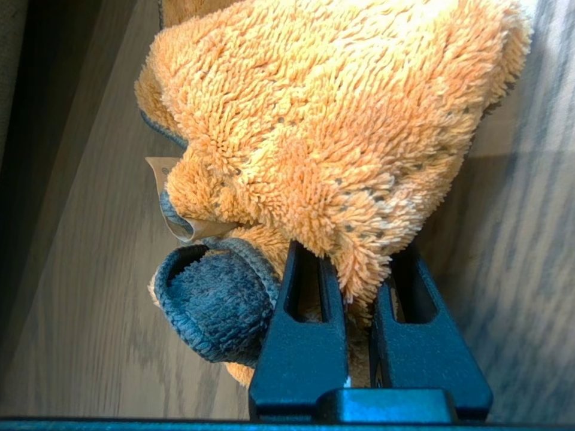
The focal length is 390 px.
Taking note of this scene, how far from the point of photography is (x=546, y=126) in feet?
0.37

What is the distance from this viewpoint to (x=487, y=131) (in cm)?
12.2

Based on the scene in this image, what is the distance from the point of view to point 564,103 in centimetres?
10.9

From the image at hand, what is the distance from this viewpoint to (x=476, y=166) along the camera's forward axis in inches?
4.92

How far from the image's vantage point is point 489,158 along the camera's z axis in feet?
0.40

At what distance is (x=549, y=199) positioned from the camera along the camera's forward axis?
0.11m
